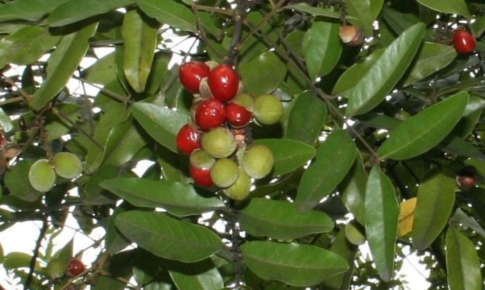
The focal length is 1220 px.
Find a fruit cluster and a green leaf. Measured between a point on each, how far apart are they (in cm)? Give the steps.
Fruit cluster: pixel (224, 129), depth ≈ 59.5 cm
Green leaf: pixel (161, 196), depth ≈ 65.2 cm
Offset across the image ≈ 4.9 cm
Depth offset = 65.2 - 59.5 = 5.7 cm
Distance = √(offset across the image² + depth offset²) = √(4.9² + 5.7²) = 7.5 cm
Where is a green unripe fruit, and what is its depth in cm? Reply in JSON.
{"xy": [219, 142], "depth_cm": 58.9}
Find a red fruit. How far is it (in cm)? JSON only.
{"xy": [223, 82], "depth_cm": 59.3}
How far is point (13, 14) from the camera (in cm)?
68.3
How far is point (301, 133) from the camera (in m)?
0.695
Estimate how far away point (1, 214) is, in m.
0.887
